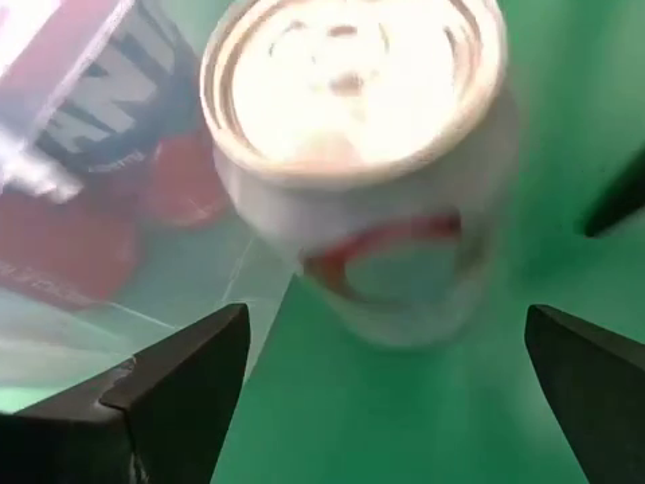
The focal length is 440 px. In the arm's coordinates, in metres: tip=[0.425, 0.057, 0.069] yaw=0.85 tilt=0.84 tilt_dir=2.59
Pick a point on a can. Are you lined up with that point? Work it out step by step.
Can: pixel (360, 176)
Where the gripper would land if lowered vertically: (409, 372)
Error right in the image ≈ 0.001 m
Error up in the image ≈ 0.008 m
Image right, in the arm's axes = (cos(yaw), sin(yaw)) = (cos(0.85), sin(0.85)) = (0.660, 0.751)
Image up, in the arm's axes = (-sin(yaw), cos(yaw)) = (-0.751, 0.660)
Move = error right * image right + error up * image up = 0.001 * (0.660, 0.751) + 0.008 * (-0.751, 0.660) = (-0.005, 0.006) m
Goal = tip + move = (0.425, 0.057) + (-0.005, 0.006) = (0.420, 0.063) m
Distance to move = sqrt((-0.005)^2 + 0.006^2) = 0.008 m
Lined up (within 0.02 m)? 0.008 < 0.02, so yes
